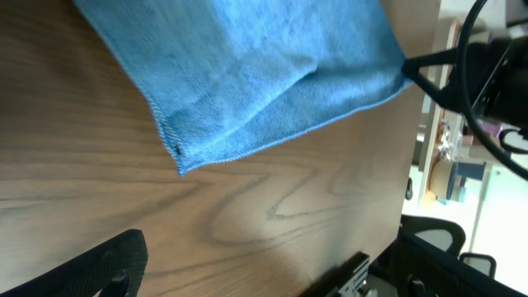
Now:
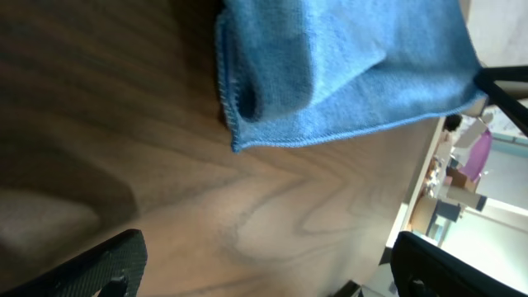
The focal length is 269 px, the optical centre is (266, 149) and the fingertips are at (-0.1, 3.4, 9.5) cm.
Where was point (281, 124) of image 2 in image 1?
[218, 148]
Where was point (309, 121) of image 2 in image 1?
[240, 140]
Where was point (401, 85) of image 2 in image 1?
[331, 89]
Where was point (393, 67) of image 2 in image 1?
[325, 73]
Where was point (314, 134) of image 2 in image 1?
[246, 149]
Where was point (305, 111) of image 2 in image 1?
[234, 135]
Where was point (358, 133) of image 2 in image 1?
[287, 138]
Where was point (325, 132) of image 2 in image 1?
[256, 145]
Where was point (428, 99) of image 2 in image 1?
[360, 94]
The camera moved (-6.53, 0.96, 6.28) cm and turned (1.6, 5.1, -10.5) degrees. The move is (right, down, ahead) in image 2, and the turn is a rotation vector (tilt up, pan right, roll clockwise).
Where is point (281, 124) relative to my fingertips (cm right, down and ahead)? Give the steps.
Same point in image 1: (218, 148)
Lens distortion: small
With the camera's turn undone = (218, 148) rotated by (-1.6, -5.1, 10.5) degrees = (193, 144)
Shift in x = 193 − 281 = -88 px
Pixels from centre = 193 − 266 = -73 px
Depth = (focal length × move right − pixels from centre × move ahead) / shift = (269 × (-6.53) − (-73) × 6.28) / (-88) = (-1756.57 − (-458.44)) / (-88) = -1298.13 / (-88) = 14.8 cm
Right of the camera = (x − centre x) × depth / focal length = (281 − 266) × 14.8 / 269 = 0.8 cm
Down from the camera = (y − centre y) × depth / focal length = (124 − 149) × 14.8 / 269 = -1.4 cm
Offset = (right, down, depth) − fingertips = (0.8, -1.4, 14.8) − (-0.1, 3.4, 9.5) = (0.9, -4.8, 5.3) cm
Would closing now pinch that exact spot? no
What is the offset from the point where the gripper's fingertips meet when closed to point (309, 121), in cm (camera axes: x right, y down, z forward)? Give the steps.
Same point in image 1: (240, 140)
Lens distortion: small
With the camera's turn undone = (240, 140) rotated by (-1.6, -5.1, 10.5) degrees = (217, 141)
Shift in x = 217 − 309 = -92 px
Pixels from centre = 217 − 266 = -49 px
Depth = (focal length × move right − pixels from centre × move ahead) / shift = (269 × (-6.53) − (-49) × 6.28) / (-92) = (-1756.57 − (-307.72)) / (-92) = -1448.85 / (-92) = 15.7 cm
Right of the camera = (x − centre x) × depth / focal length = (309 − 266) × 15.7 / 269 = 2.5 cm
Down from the camera = (y − centre y) × depth / focal length = (121 − 149) × 15.7 / 269 = -1.6 cm
Offset = (right, down, depth) − fingertips = (2.5, -1.6, 15.7) − (-0.1, 3.4, 9.5) = (2.6, -5.0, 6.2) cm
Would closing now pinch that exact spot? no
